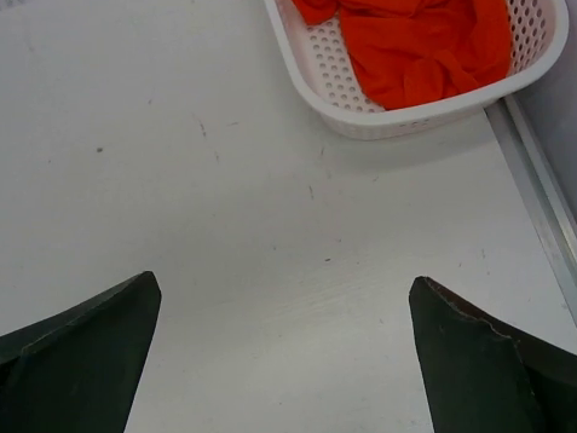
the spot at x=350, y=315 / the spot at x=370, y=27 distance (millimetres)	283
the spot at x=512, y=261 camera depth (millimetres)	419
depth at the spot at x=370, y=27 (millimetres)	475
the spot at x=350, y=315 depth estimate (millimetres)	424
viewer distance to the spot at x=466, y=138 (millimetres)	458
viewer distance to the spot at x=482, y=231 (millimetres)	430
